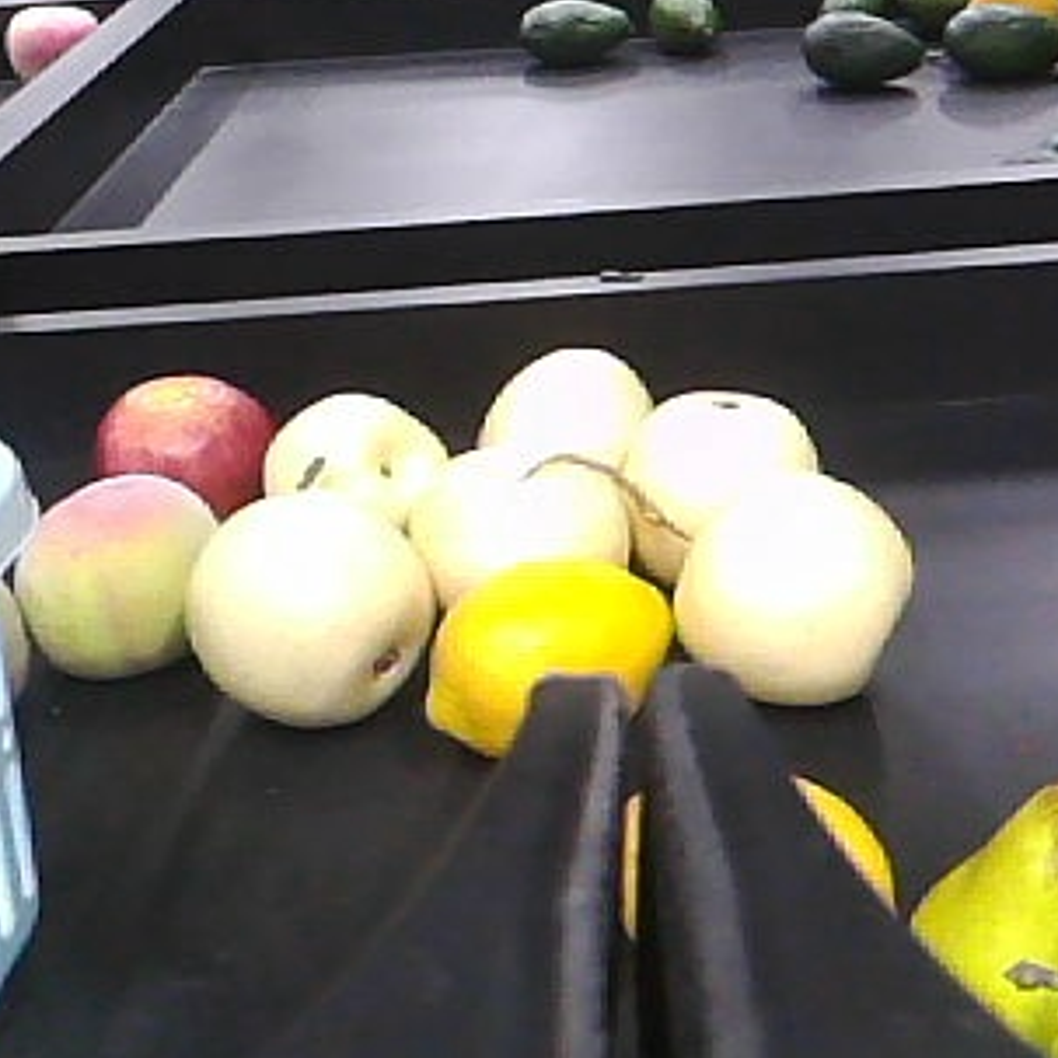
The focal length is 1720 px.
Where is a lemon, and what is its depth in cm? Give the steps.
Position in the image: (546, 616)
Opposite edges: (431, 688), (663, 601)
Span in pixels = √((663 - 431)² + (688 - 601)²) = 248 px
True span ≈ 8.5 cm
Distance = focal length × true span / span in pixels = 1720 × 8.5 / 248 = 59.0 cm
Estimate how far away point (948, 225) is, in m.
0.917
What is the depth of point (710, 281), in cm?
82.0
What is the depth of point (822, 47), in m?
1.366
